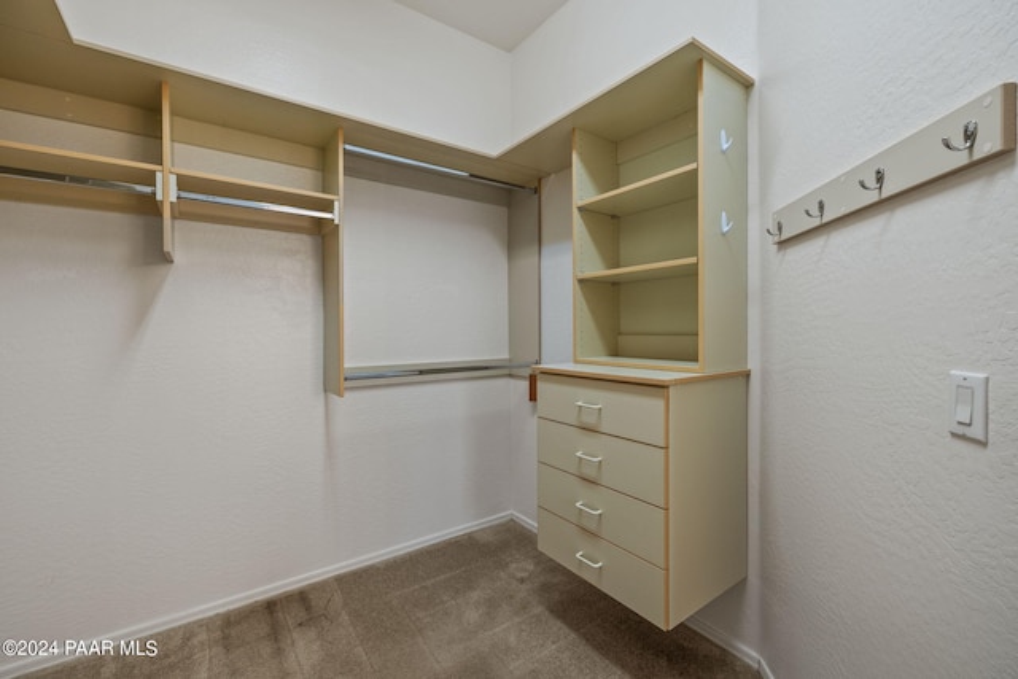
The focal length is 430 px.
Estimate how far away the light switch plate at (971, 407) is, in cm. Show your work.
Edges: (970, 372), (970, 440)
Physical size ≈ 12.2 cm
Apparent size = 440 - 372 = 68 px
Distance = focal length * physical size / apparent size = 430 * 12.2 / 68 = 77.1 cm
